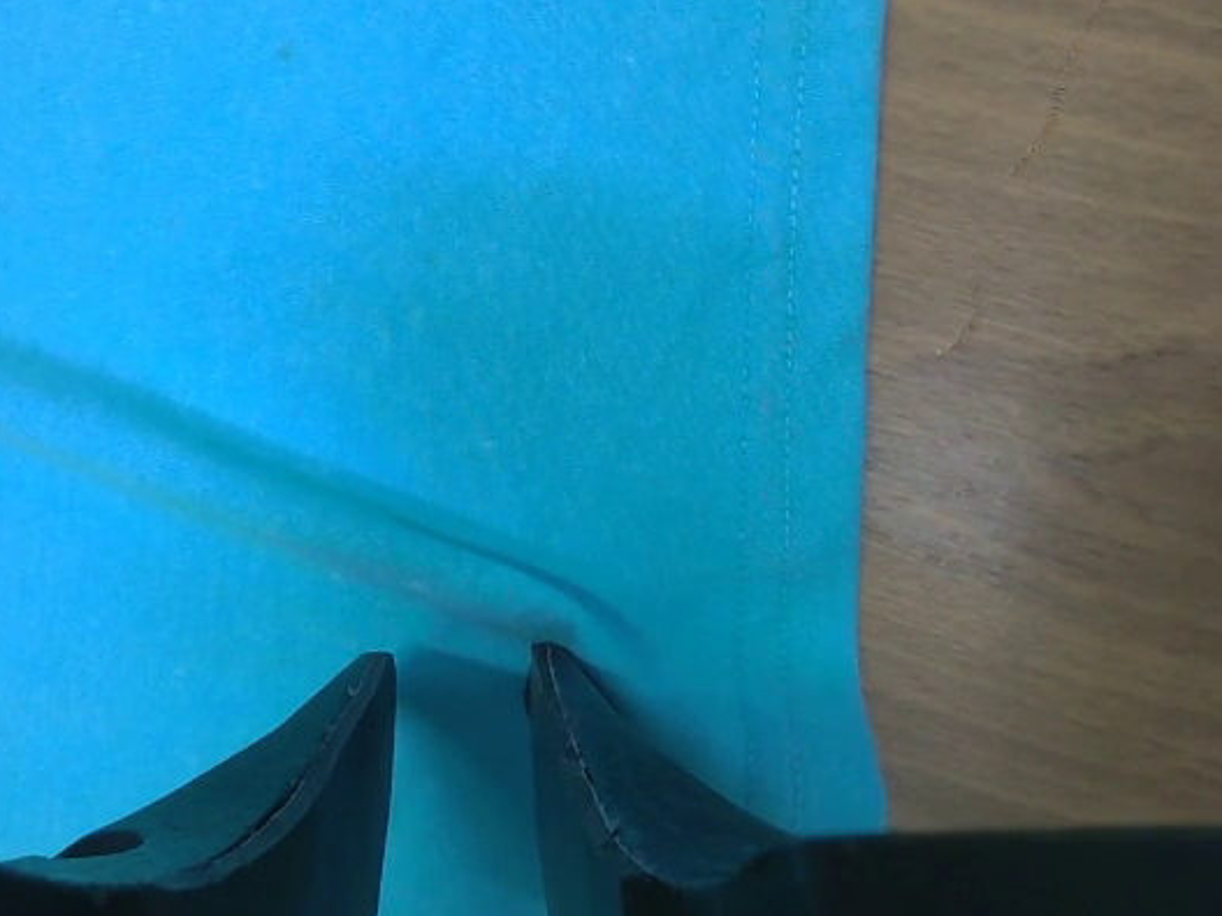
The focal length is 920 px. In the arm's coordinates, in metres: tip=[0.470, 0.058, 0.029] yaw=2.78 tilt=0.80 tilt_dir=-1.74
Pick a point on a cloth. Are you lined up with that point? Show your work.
Cloth: pixel (212, 339)
Going straight down, the gripper lands at: (469, 665)
Offset right in the image ≈ -0.044 m
Offset up in the image ≈ 0.056 m
Image right, in the arm's axes = (cos(yaw), sin(yaw)) = (cos(2.78), sin(2.78)) = (-0.935, 0.354)
Image up, in the arm's axes = (-sin(yaw), cos(yaw)) = (-0.354, -0.935)
Move = offset right × image right + offset up × image up = -0.044 × (-0.935, 0.354) + 0.056 × (-0.354, -0.935) = (0.021, -0.068) m
New position = tip + move = (0.470, 0.058) + (0.021, -0.068) = (0.491, -0.010) m
Distance to move = √(0.021² + (-0.068)²) = 0.071 m
Lined up (within 0.02 m)? 0.071 ≥ 0.02, so no
